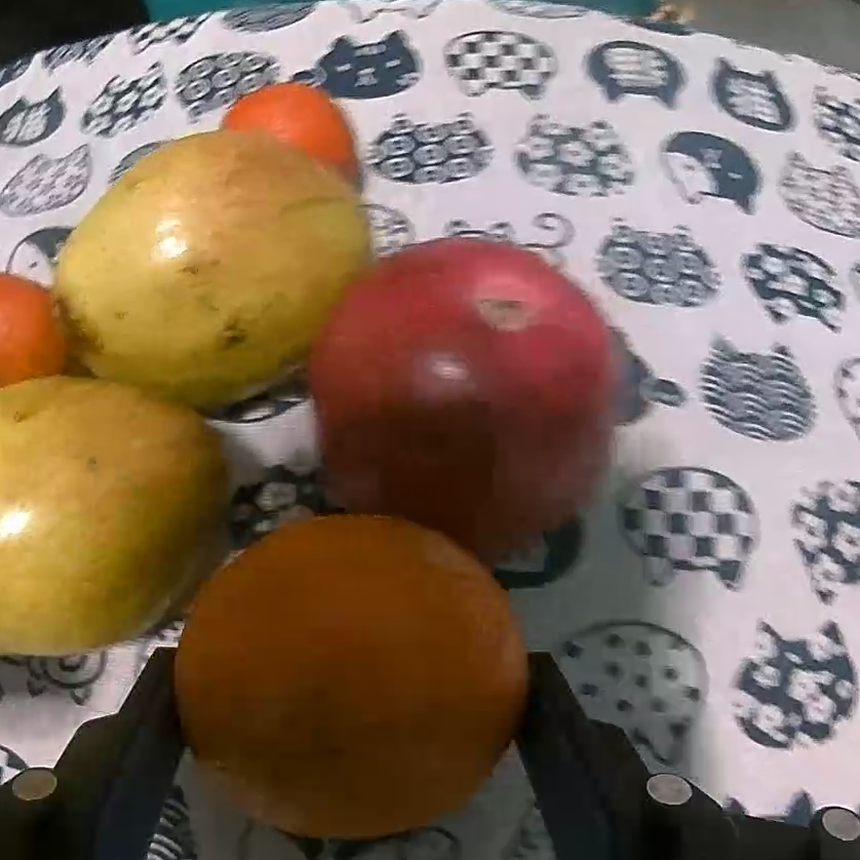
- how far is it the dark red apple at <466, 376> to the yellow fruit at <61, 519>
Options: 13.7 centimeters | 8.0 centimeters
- 8.0 centimeters
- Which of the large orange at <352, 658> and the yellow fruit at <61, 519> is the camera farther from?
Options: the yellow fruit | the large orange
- the yellow fruit
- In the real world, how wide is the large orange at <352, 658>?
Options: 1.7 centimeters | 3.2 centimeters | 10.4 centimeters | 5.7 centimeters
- 5.7 centimeters
